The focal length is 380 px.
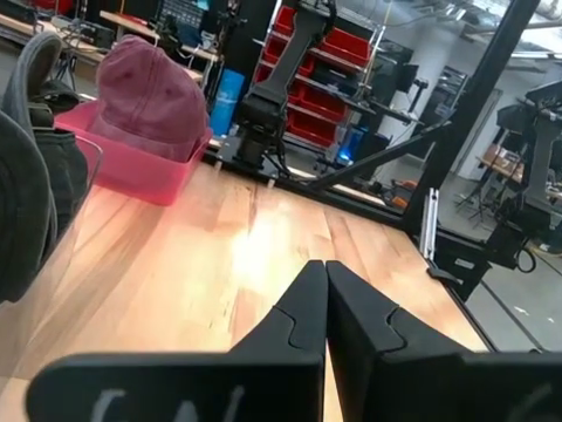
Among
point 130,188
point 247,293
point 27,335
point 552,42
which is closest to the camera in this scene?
point 27,335

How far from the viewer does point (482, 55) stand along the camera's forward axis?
695mm

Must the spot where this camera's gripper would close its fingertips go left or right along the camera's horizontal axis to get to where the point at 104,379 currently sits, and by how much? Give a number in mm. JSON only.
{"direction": "left", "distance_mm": 29}

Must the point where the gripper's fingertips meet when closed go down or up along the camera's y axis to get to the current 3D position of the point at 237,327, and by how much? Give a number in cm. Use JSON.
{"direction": "down", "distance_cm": 9.0}

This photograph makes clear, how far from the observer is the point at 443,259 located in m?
0.830

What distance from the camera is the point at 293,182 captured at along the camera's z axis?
0.779m

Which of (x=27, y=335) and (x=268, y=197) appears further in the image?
(x=268, y=197)

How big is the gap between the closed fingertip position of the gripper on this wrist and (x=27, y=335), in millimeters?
250

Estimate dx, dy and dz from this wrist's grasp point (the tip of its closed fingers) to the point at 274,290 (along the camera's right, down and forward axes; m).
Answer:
(-0.020, 0.071, 0.328)

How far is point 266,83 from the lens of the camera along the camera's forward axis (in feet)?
2.394

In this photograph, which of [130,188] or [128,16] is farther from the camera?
[128,16]

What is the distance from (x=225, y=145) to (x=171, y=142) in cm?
22.6

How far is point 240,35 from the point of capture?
460.4cm

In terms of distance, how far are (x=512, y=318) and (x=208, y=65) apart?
4.116 m

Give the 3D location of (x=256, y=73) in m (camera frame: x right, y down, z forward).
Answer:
(-0.292, -1.686, 4.666)

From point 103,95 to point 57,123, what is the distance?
0.083 meters

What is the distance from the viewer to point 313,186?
2.571 feet

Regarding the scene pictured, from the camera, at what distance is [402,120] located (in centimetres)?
449.0

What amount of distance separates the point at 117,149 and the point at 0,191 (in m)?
0.318

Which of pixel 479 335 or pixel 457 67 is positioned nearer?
pixel 479 335

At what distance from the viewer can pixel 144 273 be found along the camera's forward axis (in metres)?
0.381

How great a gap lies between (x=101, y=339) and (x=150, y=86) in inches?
15.50

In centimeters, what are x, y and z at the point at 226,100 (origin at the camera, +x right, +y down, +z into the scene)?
(-67.3, -137.2, 473.3)

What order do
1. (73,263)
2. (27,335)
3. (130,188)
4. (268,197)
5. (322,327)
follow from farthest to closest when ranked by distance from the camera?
(268,197)
(130,188)
(73,263)
(27,335)
(322,327)

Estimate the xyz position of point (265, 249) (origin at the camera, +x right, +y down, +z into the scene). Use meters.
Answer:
(-0.021, 0.052, 0.518)

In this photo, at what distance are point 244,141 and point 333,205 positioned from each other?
0.227m

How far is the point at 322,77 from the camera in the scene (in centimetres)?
520.1
